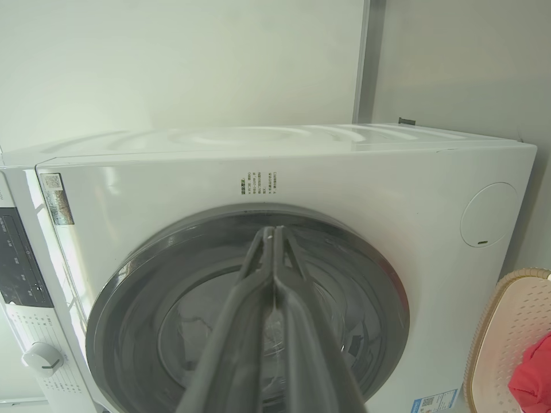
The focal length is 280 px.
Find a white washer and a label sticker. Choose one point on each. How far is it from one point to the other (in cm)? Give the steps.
White washer: at (417, 188), depth ~ 43.4 cm
Label sticker: at (259, 181), depth ~ 39.3 cm
Difference in the image plane ~ 24.0 cm
Depth difference = 43.4 - 39.3 = 4.1 cm
Straight-line distance = sqrt(difference in the image plane**2 + depth difference**2) = sqrt(24.0**2 + 4.1**2) = 24.3 cm
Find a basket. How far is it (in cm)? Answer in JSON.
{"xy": [542, 297], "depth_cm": 38.7}
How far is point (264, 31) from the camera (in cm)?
86.0
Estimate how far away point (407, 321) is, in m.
0.493
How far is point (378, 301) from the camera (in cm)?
45.6
